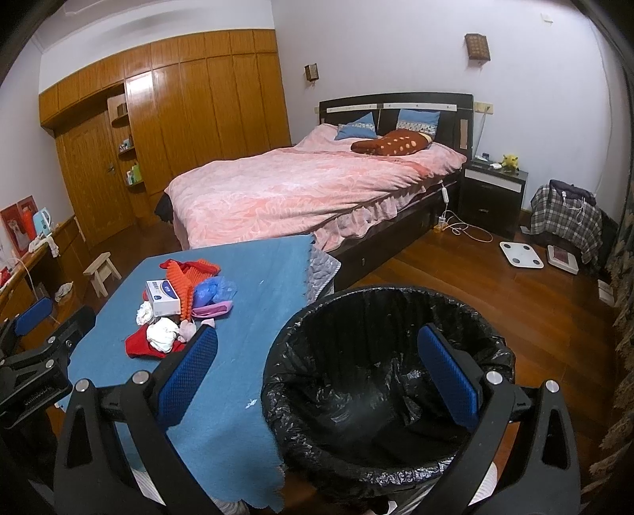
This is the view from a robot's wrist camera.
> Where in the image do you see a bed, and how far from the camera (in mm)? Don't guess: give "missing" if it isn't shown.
(301, 186), 998 mm
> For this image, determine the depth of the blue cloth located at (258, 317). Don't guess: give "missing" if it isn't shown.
421 mm.
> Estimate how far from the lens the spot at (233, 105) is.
2748 mm.
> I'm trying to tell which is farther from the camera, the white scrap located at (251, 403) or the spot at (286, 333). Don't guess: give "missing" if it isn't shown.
The spot at (286, 333).
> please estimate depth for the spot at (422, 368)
384 mm.
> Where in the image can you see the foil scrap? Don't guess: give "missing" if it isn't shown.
missing
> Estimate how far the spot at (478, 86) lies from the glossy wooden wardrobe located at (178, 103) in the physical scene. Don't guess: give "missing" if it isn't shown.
3307 mm.
